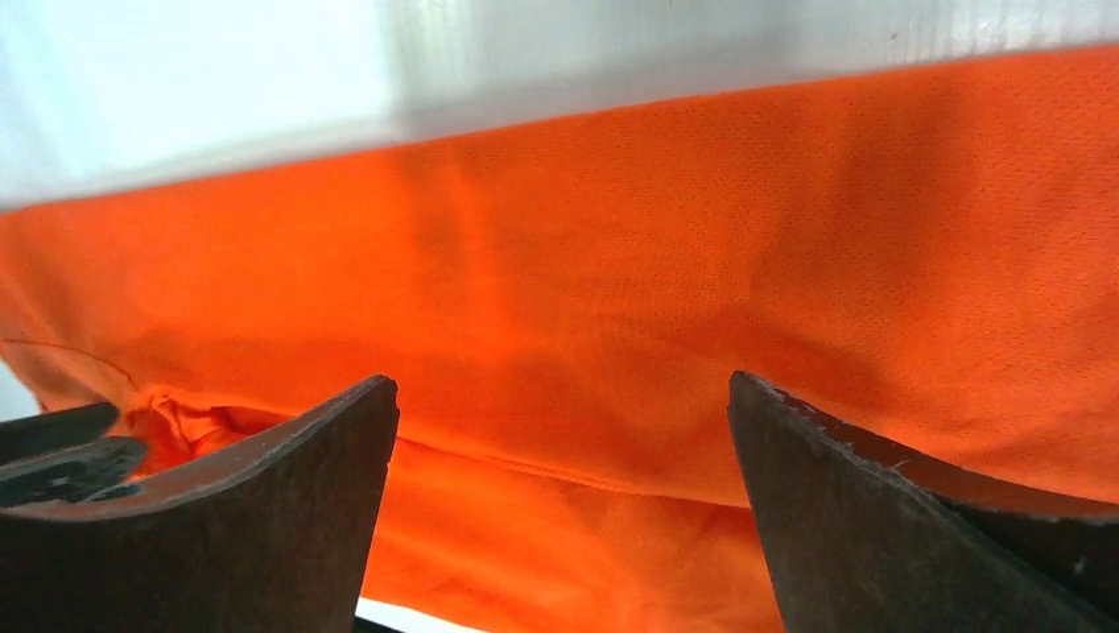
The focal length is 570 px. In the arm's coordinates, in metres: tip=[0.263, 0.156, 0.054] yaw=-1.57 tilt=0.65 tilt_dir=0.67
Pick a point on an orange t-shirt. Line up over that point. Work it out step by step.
Orange t-shirt: pixel (841, 236)
Spot straight below the gripper: (614, 331)
Offset right in the picture ≈ 0.060 m
Offset up in the picture ≈ 0.037 m
Picture right, in the arm's axes = (cos(yaw), sin(yaw)) = (cos(-1.57), sin(-1.57)) = (0.001, -1.000)
Picture up, in the arm's axes = (-sin(yaw), cos(yaw)) = (1.000, 0.001)
Move = offset right * picture right + offset up * picture up = 0.060 * (0.001, -1.000) + 0.037 * (1.000, 0.001) = (0.037, -0.060) m
Goal = tip + move = (0.263, 0.156) + (0.037, -0.060) = (0.300, 0.096) m
Distance to move = sqrt(0.037^2 + (-0.060)^2) = 0.070 m
Lined up before moving (within 0.02 m)? 0.070 >= 0.02, so no
